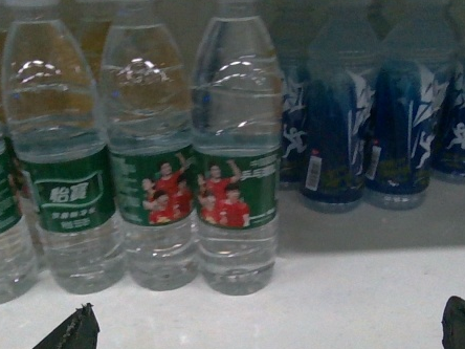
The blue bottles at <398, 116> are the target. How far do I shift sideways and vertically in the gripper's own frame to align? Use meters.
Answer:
0.160m to the right, then 0.041m down
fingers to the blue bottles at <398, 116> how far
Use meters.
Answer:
0.375m
